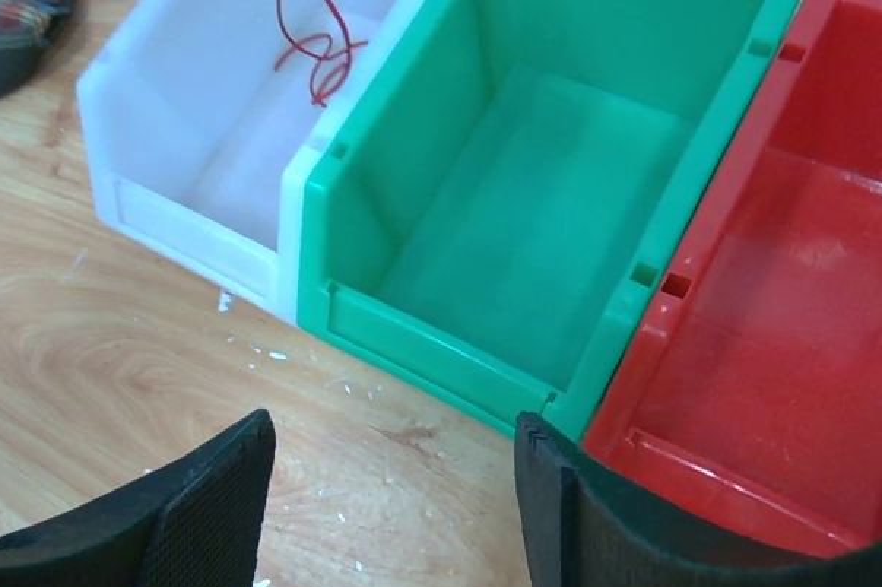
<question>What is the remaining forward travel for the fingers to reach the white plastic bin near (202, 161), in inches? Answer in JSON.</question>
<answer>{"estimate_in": 7.9}</answer>
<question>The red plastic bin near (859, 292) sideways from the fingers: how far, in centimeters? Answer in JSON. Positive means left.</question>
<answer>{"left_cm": -17.9}</answer>
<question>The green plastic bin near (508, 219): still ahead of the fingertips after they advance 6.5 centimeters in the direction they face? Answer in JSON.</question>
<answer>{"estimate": true}</answer>
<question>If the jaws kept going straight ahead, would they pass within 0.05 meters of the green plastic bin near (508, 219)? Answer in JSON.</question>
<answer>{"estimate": false}</answer>
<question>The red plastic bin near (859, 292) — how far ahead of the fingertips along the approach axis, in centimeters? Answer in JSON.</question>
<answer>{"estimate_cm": 9.4}</answer>
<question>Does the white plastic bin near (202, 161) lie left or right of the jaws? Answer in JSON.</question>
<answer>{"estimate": "left"}</answer>
